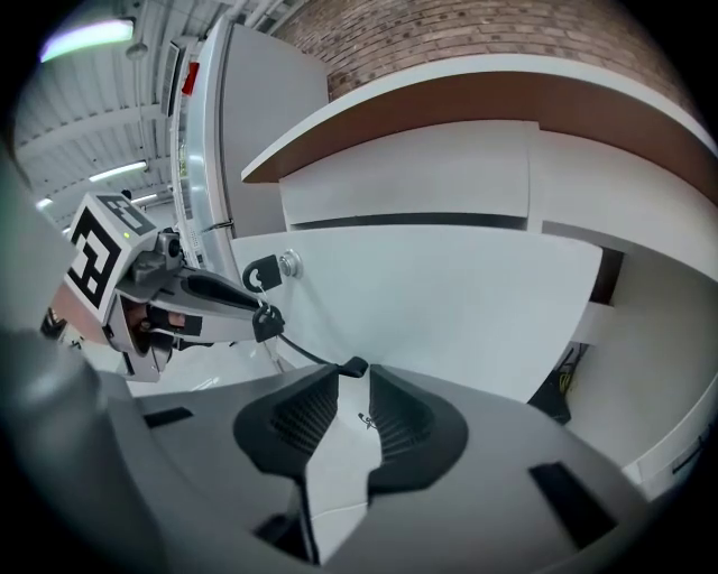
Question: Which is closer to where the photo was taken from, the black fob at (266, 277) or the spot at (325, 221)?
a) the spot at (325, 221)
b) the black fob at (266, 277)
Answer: b)

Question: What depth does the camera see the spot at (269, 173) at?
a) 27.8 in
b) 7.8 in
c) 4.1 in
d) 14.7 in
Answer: b)

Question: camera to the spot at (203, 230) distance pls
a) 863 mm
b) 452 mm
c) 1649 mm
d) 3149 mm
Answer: b)

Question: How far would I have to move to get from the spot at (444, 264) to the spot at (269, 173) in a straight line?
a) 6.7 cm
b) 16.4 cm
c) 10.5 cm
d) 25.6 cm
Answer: d)

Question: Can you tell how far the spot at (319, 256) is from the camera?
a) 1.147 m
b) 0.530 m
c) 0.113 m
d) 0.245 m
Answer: c)

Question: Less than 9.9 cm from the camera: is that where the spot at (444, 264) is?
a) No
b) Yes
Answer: b)

